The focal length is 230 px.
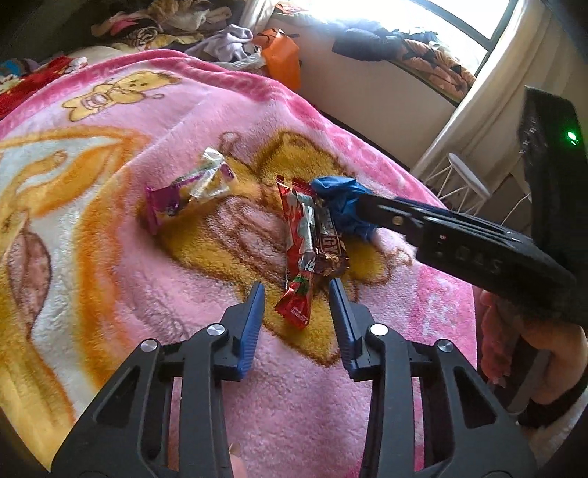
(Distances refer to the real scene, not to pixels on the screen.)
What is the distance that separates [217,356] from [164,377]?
2.3 cm

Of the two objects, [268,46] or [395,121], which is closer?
[268,46]

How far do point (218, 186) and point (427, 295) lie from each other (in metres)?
0.202

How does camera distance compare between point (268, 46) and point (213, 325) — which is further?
point (268, 46)

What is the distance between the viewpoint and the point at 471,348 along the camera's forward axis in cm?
16.4

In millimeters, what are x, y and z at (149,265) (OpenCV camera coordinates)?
(-84, 18, 111)

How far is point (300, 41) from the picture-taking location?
1.134 metres

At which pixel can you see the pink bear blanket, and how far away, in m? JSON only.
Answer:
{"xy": [121, 206], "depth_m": 0.119}

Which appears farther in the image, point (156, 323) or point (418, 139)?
point (418, 139)

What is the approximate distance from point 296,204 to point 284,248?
0.031 metres

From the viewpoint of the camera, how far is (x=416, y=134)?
116.8 cm

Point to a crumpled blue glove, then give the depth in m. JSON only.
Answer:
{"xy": [344, 204], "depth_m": 0.165}

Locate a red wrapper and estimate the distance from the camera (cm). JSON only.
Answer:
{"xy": [298, 254], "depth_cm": 13.8}

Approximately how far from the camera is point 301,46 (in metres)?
1.150

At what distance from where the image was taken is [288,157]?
8.72 inches

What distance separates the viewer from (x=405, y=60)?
0.908 metres

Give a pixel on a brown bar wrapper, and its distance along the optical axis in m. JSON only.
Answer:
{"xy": [331, 246], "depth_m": 0.157}

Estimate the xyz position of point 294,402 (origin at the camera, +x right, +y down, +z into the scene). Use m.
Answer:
(0.000, 0.089, 0.095)

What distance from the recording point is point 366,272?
6.75 inches

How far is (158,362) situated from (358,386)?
11.2 cm

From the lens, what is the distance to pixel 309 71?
125.6 cm
